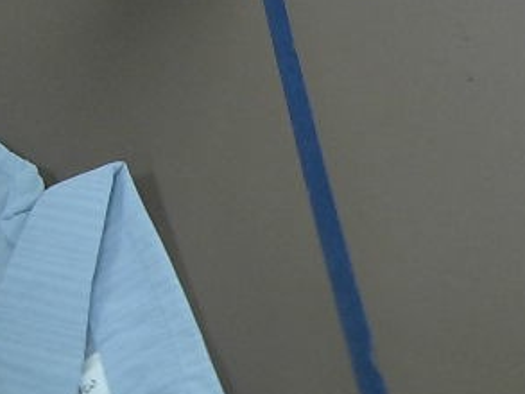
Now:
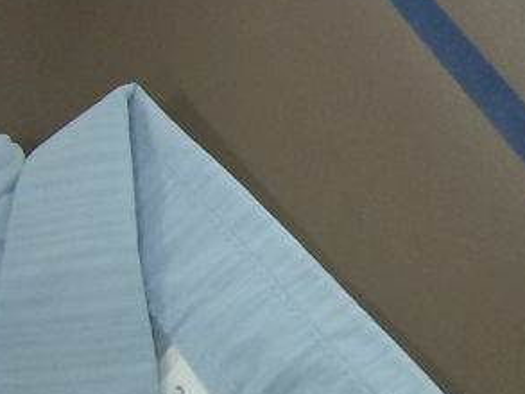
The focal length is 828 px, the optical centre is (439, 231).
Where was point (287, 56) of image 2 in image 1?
[224, 168]
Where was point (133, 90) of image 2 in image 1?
[120, 167]
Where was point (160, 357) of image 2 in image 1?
[87, 357]
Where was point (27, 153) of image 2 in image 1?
[45, 187]
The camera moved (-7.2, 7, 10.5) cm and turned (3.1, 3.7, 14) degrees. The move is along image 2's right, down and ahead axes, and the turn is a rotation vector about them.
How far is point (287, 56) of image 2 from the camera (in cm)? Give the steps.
Same point in image 1: (224, 168)
Lens distortion: small
Corrected for the turn = (224, 168) rotated by (-3.1, -3.7, -14) degrees = (163, 273)
Shift in y = 273 - 56 = 217 px
Pixels from centre = 273 - 231 = 42 px
Depth = (focal length * move down - pixels from centre * move ahead) / shift = (828 * 7 - 42 * 10.5) / 217 = (5796 - 441) / 217 = 5355 / 217 = 24.7 cm
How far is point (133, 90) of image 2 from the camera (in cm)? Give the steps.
Same point in image 1: (120, 167)
Lens distortion: small
Corrected for the turn = (120, 167) rotated by (-3.1, -3.7, -14) degrees = (57, 298)
Shift in y = 298 - 90 = 208 px
Pixels from centre = 298 - 231 = 67 px
Depth = (focal length * move down - pixels from centre * move ahead) / shift = (828 * 7 - 67 * 10.5) / 208 = (5796 - 703.5) / 208 = 5092.5 / 208 = 24.5 cm
